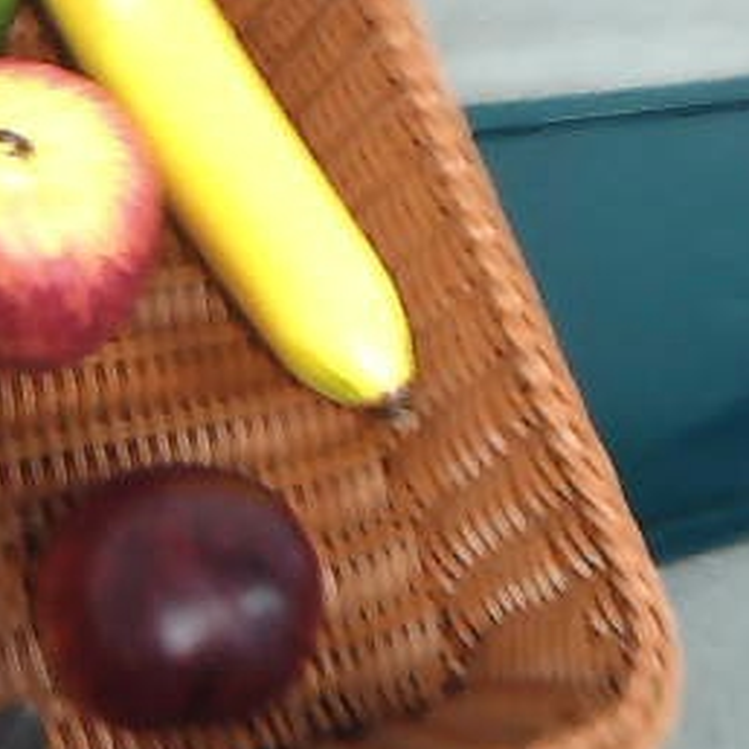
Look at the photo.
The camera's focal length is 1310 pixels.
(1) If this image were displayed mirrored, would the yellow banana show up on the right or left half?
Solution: right
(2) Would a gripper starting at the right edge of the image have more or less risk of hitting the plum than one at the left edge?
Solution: less
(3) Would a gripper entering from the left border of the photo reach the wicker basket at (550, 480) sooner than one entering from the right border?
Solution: no
